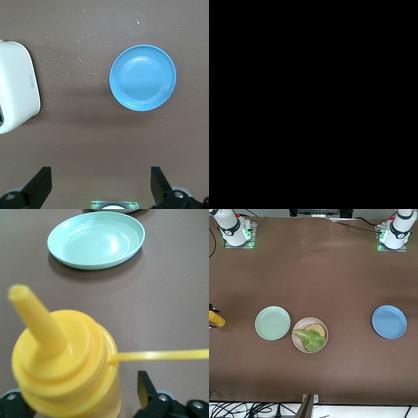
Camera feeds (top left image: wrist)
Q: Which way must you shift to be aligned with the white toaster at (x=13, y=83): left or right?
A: left
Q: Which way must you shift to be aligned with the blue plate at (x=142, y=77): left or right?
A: right
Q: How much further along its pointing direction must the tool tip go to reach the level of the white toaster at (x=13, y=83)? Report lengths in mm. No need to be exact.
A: around 250 mm
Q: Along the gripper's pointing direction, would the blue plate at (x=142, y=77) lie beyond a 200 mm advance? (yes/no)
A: yes
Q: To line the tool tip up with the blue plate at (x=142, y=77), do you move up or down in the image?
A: up
